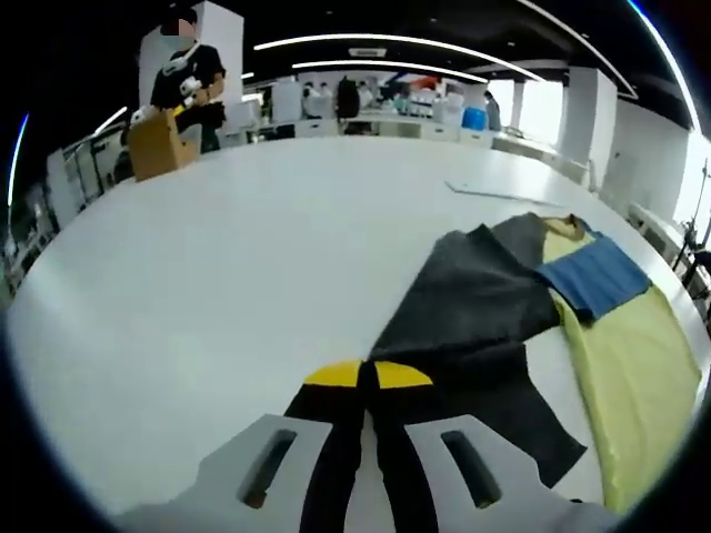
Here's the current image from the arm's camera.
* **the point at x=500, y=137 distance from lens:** 203.4 cm
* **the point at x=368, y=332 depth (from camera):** 15.2 cm
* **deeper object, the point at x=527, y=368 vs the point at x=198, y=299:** the point at x=198, y=299
